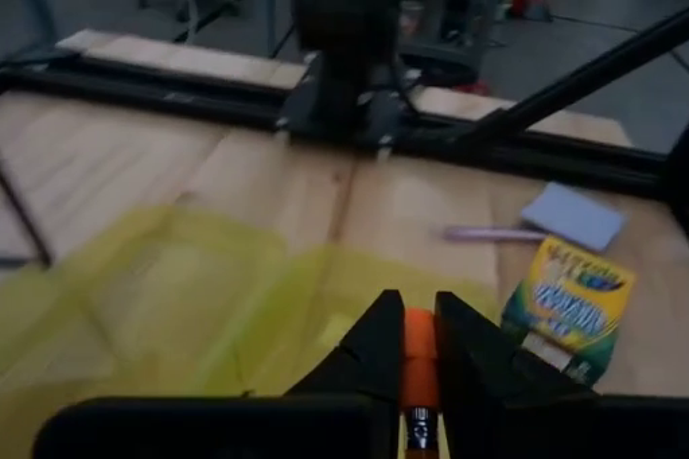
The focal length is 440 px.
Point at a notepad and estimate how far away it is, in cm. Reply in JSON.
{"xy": [560, 212], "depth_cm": 40.6}
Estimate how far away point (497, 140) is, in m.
0.456
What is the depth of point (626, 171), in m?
0.479
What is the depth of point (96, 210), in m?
0.357
